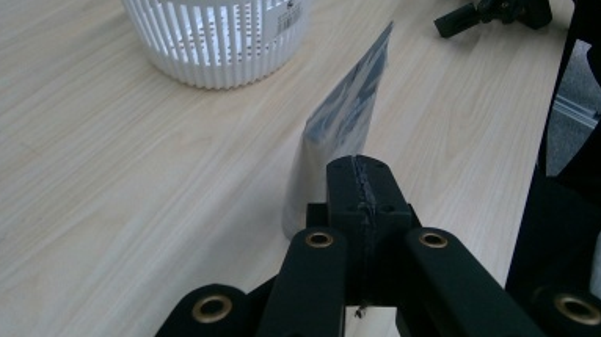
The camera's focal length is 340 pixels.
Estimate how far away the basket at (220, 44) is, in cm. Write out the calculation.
Actual span ~ 12.7 cm
Opposite edges: (137, 31), (303, 31)
Span in the image = 303 - 137 = 166 px
Distance = focal length * actual span / span in the image = 340 * 12.7 / 166 = 26.0 cm
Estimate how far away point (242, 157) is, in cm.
25.6
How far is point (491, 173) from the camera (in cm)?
28.3
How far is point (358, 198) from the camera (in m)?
0.09
